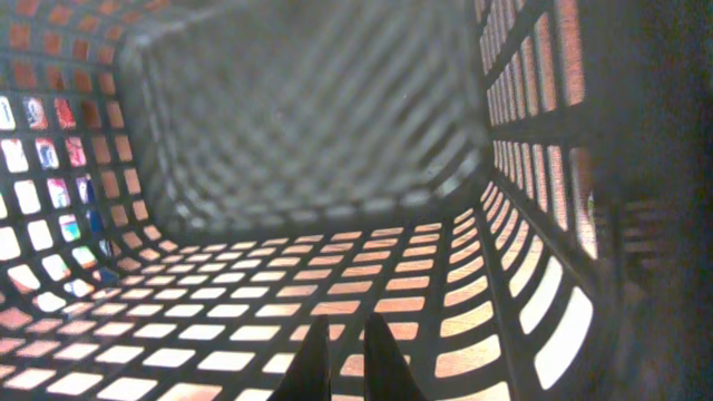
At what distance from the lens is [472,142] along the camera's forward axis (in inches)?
11.40

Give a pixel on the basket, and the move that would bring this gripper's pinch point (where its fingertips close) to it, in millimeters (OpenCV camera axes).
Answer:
[279,133], offset (-70, -98, 248)

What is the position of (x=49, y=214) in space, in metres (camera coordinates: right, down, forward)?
(-0.274, 0.014, 0.323)

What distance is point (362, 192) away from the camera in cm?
32.4

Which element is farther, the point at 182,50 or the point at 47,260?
the point at 182,50

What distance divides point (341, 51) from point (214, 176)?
0.18m

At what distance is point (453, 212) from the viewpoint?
0.30m

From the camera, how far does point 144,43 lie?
37.5cm

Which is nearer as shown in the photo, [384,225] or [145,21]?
[384,225]

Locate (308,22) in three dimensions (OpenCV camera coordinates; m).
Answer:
(-0.039, -0.154, 0.314)

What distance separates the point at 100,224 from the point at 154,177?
7.1 cm

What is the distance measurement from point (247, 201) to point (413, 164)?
0.568 feet

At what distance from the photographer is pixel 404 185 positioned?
312 millimetres

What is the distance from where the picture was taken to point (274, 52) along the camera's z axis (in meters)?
0.33

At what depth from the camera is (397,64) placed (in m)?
0.30

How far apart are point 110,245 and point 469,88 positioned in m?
0.37

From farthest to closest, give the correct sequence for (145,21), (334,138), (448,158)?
(145,21)
(334,138)
(448,158)

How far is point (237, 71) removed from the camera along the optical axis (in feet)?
1.13
